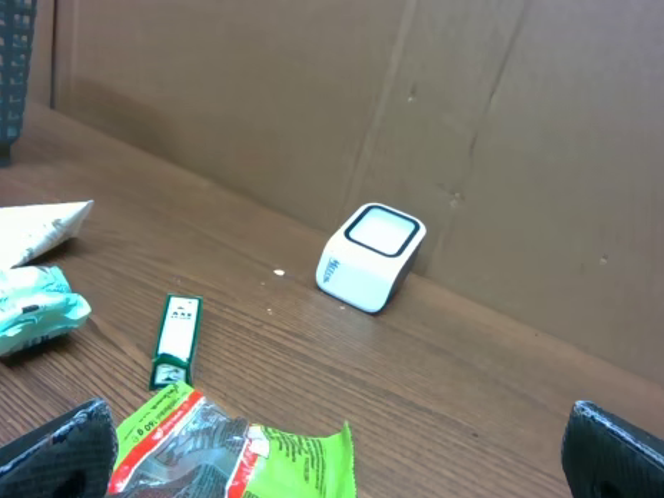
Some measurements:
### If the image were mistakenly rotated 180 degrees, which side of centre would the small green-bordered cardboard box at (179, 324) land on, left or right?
Right

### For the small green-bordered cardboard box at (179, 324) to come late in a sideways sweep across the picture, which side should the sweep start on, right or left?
Right

